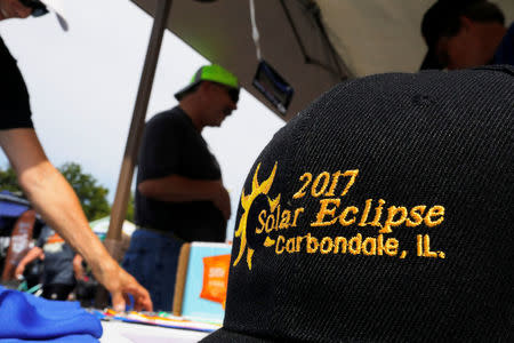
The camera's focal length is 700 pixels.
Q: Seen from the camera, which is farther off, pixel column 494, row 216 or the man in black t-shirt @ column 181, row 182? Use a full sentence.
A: Measured from the camera, the farther of pixel column 494, row 216 and the man in black t-shirt @ column 181, row 182 is the man in black t-shirt @ column 181, row 182.
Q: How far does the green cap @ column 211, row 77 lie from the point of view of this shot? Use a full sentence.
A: The camera is separated from the green cap @ column 211, row 77 by 3.00 m.
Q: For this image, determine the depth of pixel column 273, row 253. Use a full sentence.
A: From where the picture was taken, pixel column 273, row 253 is about 1.43 m away.
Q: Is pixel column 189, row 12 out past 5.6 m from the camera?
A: no
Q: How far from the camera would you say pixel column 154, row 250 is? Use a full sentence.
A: The range from the camera to pixel column 154, row 250 is 2.53 m.
